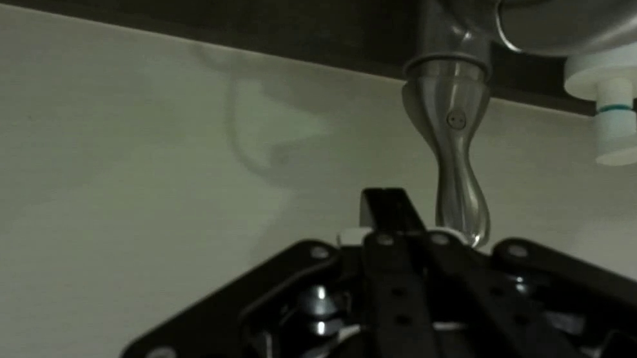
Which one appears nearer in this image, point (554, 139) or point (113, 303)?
point (113, 303)

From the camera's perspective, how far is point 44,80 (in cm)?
34.8

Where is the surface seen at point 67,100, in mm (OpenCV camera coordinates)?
(-189, -59, 349)

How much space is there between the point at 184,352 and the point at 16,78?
0.345 metres

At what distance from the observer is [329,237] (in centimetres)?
36.2

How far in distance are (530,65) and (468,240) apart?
20.0cm

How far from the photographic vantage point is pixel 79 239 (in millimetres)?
339

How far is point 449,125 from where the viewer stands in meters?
0.258

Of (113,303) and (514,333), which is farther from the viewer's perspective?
(113,303)

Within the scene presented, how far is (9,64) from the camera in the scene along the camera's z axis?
1.135ft

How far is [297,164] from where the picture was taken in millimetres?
365

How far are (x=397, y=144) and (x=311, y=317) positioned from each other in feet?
0.884

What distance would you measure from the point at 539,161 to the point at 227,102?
25.6 centimetres

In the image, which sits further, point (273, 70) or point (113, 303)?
point (273, 70)

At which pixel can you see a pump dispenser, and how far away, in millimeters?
(618, 75), 307 millimeters

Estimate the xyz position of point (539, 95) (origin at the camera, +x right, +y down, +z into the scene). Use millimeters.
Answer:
(174, -66, 378)

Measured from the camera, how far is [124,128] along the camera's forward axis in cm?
35.2

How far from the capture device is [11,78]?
345mm
